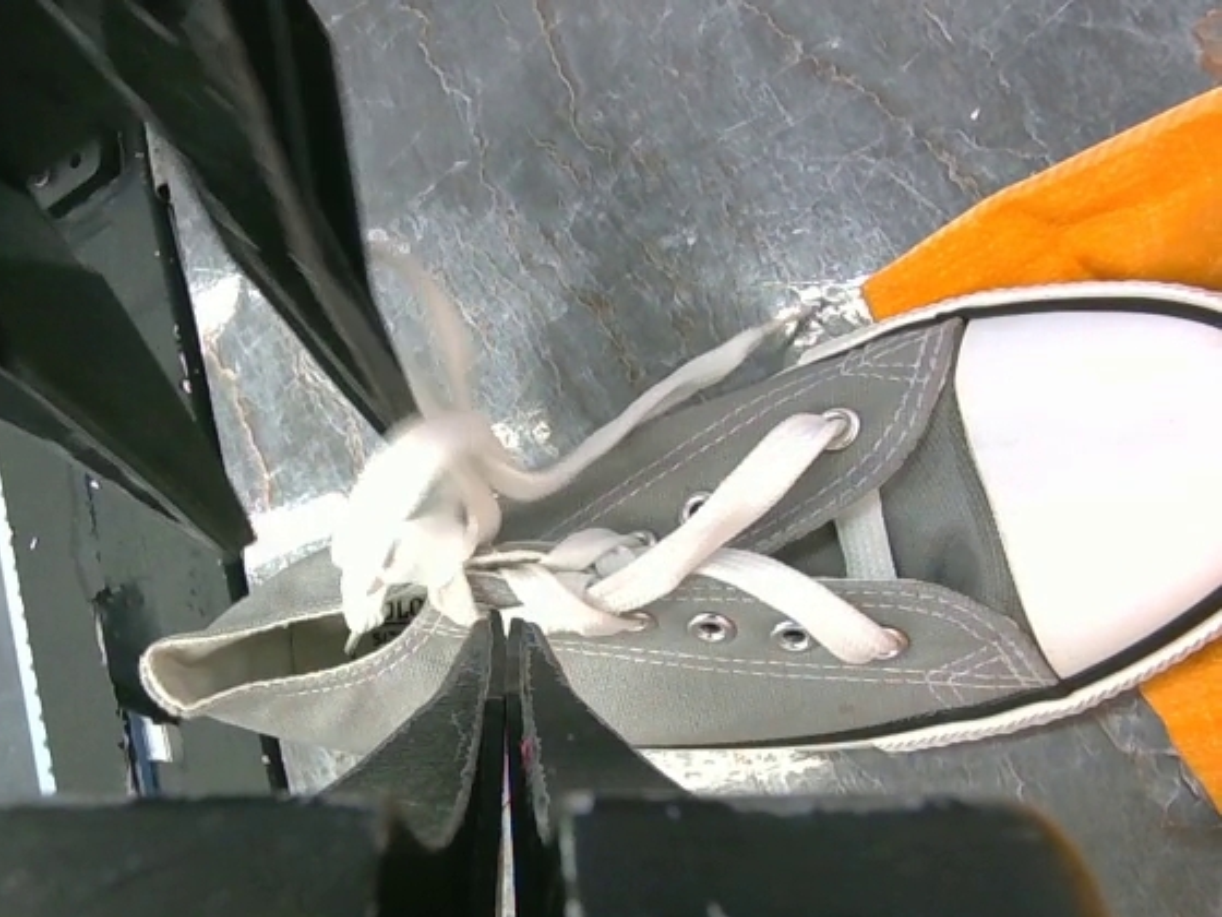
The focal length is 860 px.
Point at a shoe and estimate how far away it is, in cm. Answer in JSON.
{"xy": [943, 533], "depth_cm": 16.2}
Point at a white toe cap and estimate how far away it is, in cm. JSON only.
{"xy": [1087, 409], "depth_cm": 15.1}
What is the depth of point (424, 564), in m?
0.158
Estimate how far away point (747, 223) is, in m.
0.222
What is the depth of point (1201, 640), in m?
0.154
